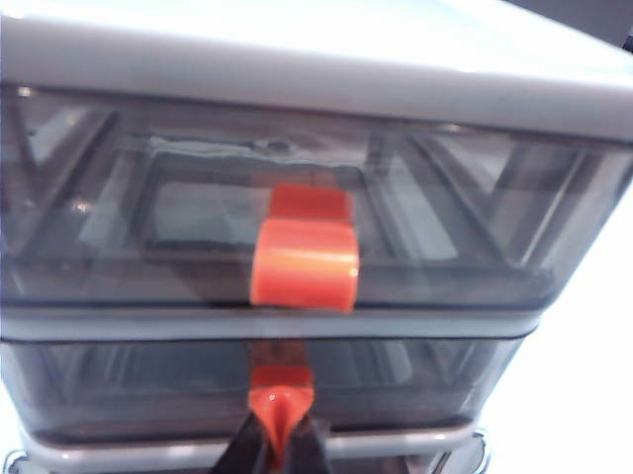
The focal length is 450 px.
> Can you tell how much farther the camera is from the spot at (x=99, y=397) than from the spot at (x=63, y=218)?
~0.029 metres.
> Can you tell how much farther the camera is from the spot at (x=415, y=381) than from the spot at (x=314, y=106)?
~0.045 metres.
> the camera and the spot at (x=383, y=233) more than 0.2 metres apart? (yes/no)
No.
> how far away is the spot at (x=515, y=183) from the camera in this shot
~0.079 metres.
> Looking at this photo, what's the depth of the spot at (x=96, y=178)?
~0.070 metres.
